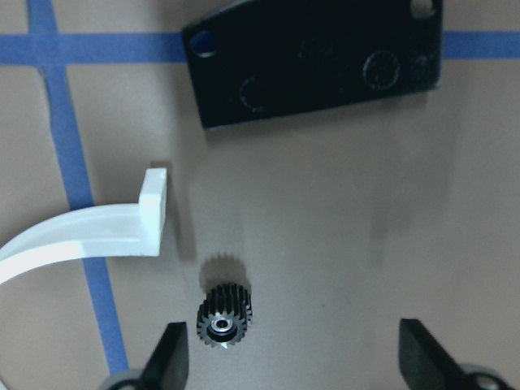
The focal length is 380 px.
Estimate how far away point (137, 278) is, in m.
0.17
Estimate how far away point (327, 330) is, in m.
0.20
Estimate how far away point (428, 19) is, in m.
0.13
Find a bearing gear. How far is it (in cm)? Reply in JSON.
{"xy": [224, 314], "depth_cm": 16.6}
